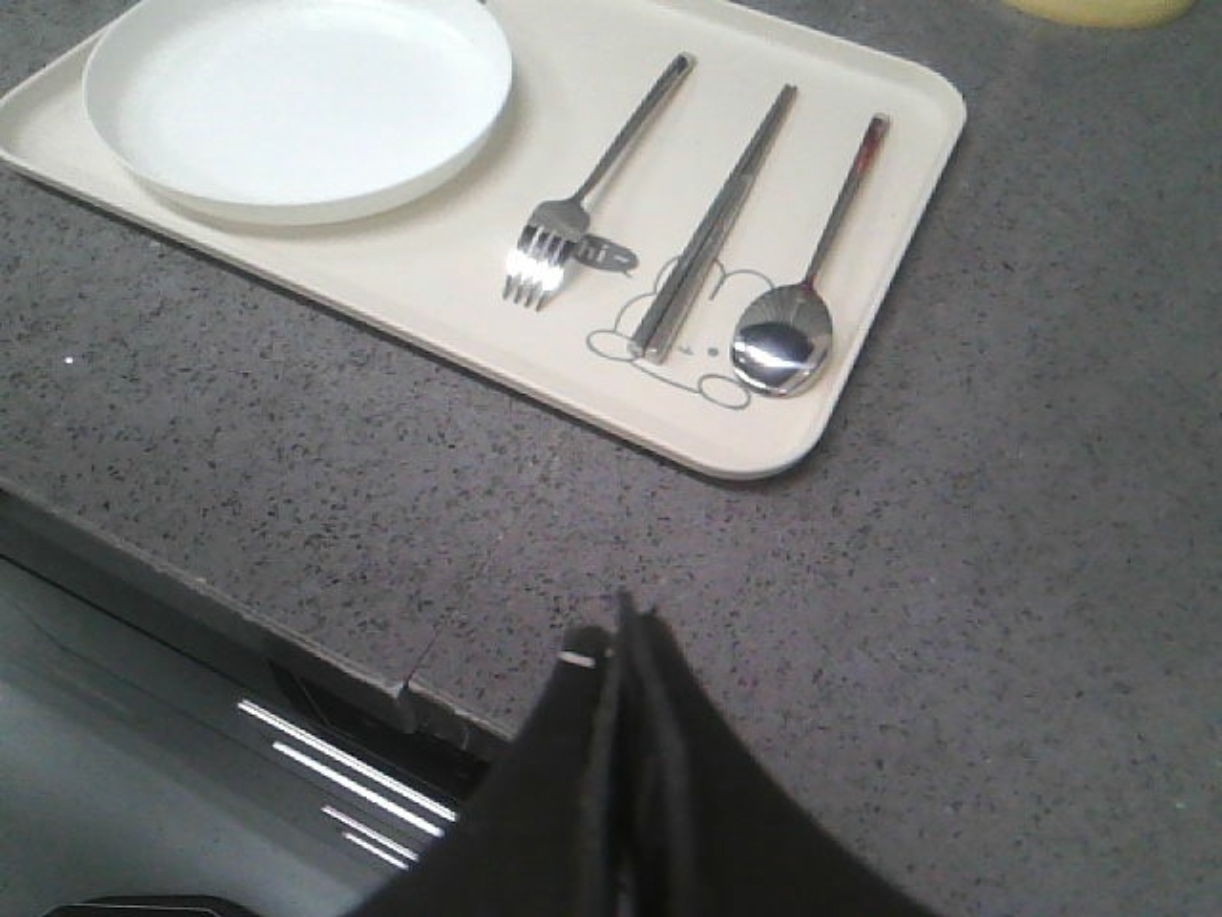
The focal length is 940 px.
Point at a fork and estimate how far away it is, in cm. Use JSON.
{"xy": [558, 224], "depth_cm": 38.7}
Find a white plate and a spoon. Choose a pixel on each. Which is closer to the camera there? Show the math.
White plate: pixel (291, 113), depth ~ 43.3 cm
Spoon: pixel (783, 333), depth ~ 36.0 cm
Compare the depths: 36.0 < 43.3
Closer: spoon
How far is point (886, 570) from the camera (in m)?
0.316
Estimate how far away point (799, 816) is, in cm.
7.3
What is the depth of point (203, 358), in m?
0.354
